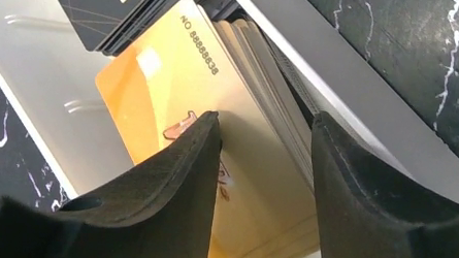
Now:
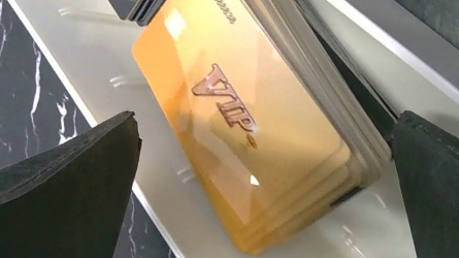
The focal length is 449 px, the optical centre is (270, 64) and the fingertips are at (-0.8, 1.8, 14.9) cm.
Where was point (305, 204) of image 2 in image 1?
out of view
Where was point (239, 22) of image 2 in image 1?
[222, 74]
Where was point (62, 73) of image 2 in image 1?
[7, 88]
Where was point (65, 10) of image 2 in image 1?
[13, 18]
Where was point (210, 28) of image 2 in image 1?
[189, 74]
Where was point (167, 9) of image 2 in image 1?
[141, 45]
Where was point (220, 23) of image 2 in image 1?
[200, 71]
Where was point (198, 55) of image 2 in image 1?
[173, 98]
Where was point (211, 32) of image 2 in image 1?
[190, 78]
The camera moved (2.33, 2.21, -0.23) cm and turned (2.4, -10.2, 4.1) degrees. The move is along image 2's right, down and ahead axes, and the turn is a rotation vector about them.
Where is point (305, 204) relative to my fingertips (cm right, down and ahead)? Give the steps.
Match in image 1: out of view, so can't triangulate
Estimated depth ≈ 14.2 cm
Right of the camera = (x − centre x) × depth ÷ focal length = (305 − 270) × 14.2 ÷ 449 = 1.1 cm
Down from the camera = (y − centre y) × depth ÷ focal length = (204 − 64) × 14.2 ÷ 449 = 4.4 cm
Offset = (right, down, depth) − fingertips = (1.1, 4.4, 14.2) − (-0.8, 1.8, 14.9) = (1.9, 2.6, -0.7) cm
Between the fingers? maybe
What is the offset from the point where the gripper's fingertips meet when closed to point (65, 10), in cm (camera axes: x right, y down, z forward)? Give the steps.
Match in image 1: (13, 18)
Lens distortion: small
Without the rotation = (13, 18) rotated by (-2.4, 10.2, -4.1) degrees = (109, 54)
Disparity in x = 109 − 65 = 44 px
Pixels from centre = 109 − 270 = -161 px
Depth = (focal length × move right − pixels from centre × move ahead) ÷ disparity = (449 × 2.33 − (-161) × (-0.23)) ÷ 44 = (1046.17 − 37.03) ÷ 44 = 1009.14 ÷ 44 = 22.9 cm
Right of the camera = (x − centre x) × depth ÷ focal length = (65 − 270) × 22.9 ÷ 449 = -10.5 cm
Down from the camera = (y − centre y) × depth ÷ focal length = (10 − 64) × 22.9 ÷ 449 = -2.8 cm
Offset = (right, down, depth) − fingertips = (-10.5, -2.8, 22.9) − (-0.8, 1.8, 14.9) = (-9.7, -4.6, 8.0) cm
Between the fingers? no
